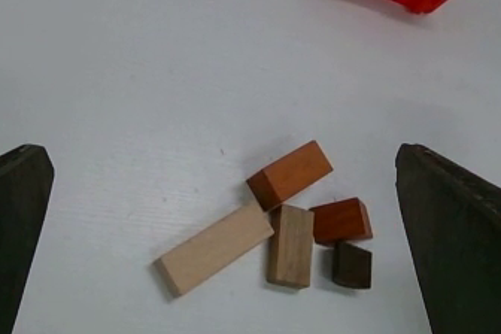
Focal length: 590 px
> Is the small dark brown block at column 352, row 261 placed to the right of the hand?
Yes.
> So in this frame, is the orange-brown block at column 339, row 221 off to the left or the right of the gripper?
Right.
